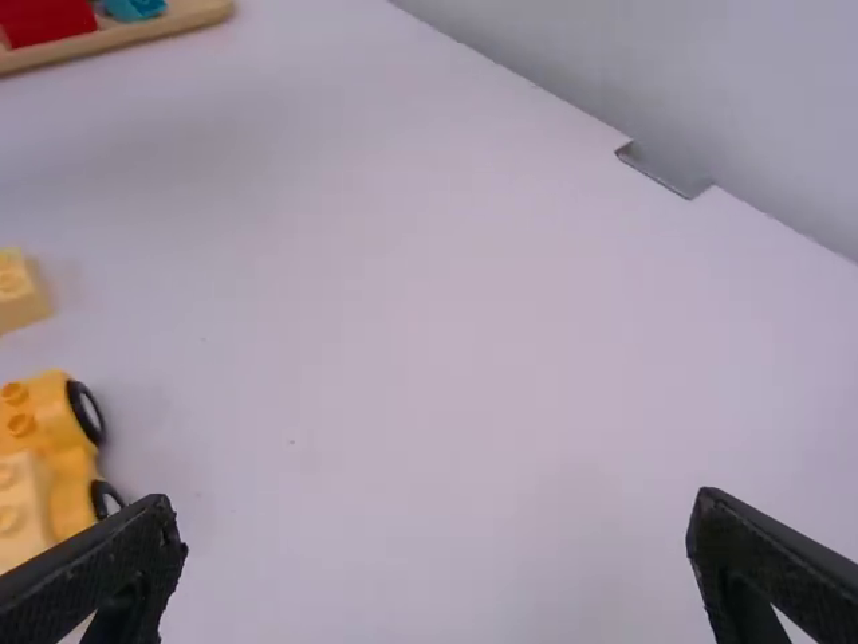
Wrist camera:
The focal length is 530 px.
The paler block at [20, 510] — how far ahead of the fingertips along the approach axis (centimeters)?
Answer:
5.0 cm from the fingertips.
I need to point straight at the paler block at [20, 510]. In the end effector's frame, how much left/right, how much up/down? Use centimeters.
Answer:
Go 12.8 cm to the left and 4.9 cm down.
